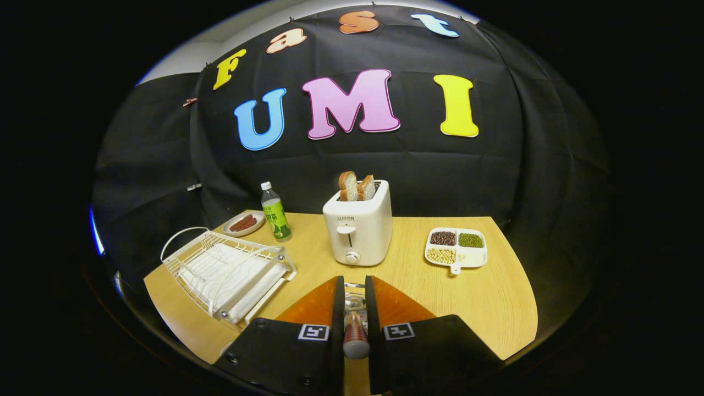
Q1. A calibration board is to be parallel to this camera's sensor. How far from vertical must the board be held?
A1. 23°.

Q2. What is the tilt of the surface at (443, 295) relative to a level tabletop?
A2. 0°.

